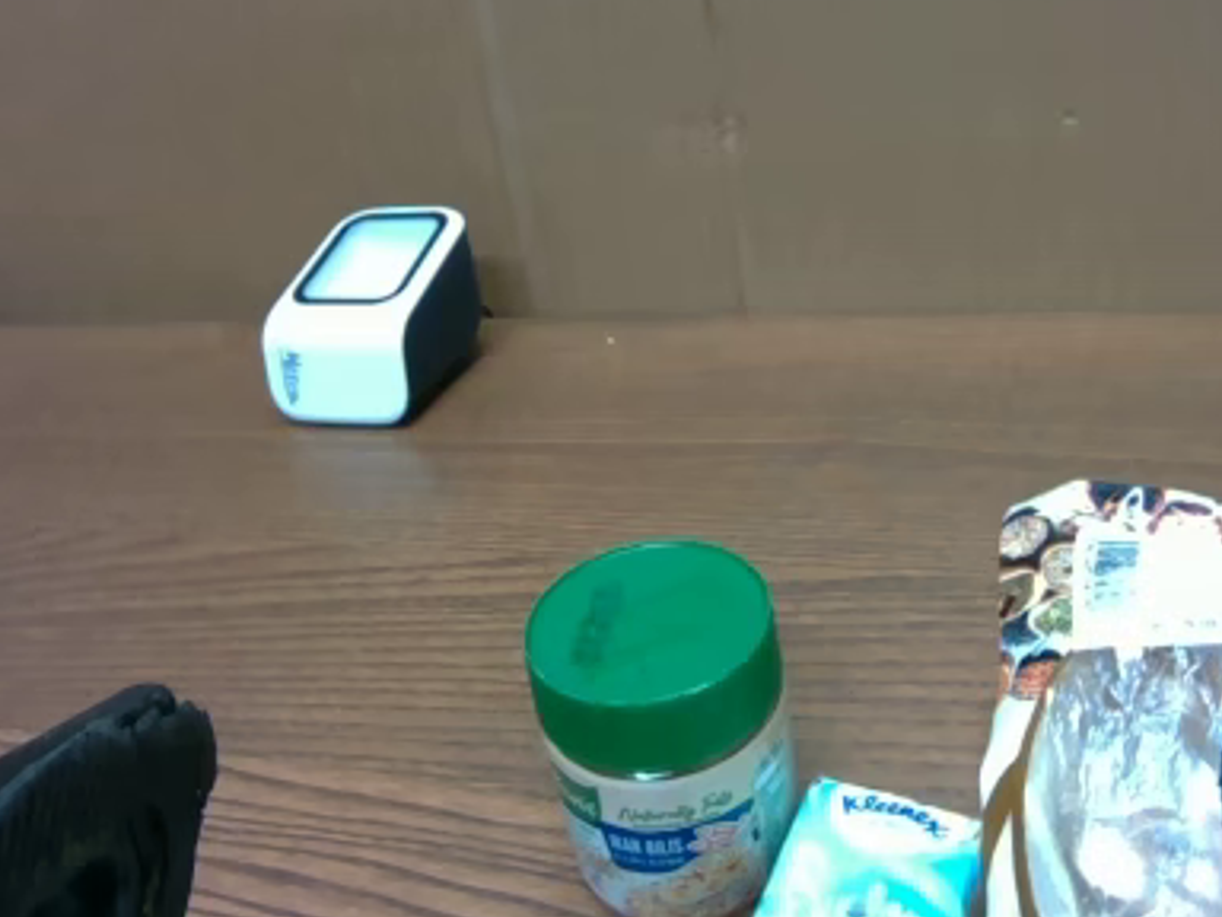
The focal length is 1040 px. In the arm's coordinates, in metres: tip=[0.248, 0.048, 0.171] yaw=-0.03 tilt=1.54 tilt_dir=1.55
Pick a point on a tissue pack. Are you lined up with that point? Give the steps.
Tissue pack: at (860, 874)
Spot straight below the gripper: below the picture
Error right in the picture ≈ 0.014 m
Error up in the picture ≈ 0.105 m
Picture right, in the arm's axes = (cos(yaw), sin(yaw)) = (cos(-0.03), sin(-0.03)) = (1.000, -0.030)
Picture up, in the arm's axes = (-sin(yaw), cos(yaw)) = (0.030, 1.000)
Move = error right × picture right + error up × picture up = 0.014 × (1.000, -0.030) + 0.105 × (0.030, 1.000) = (0.017, 0.105) m
New position = tip + move = (0.248, 0.048) + (0.017, 0.105) = (0.265, 0.153) m
Length of the move = √(0.017² + 0.105²) = 0.106 m
Lined up (within 0.02 m)? 0.106 ≥ 0.02, so no
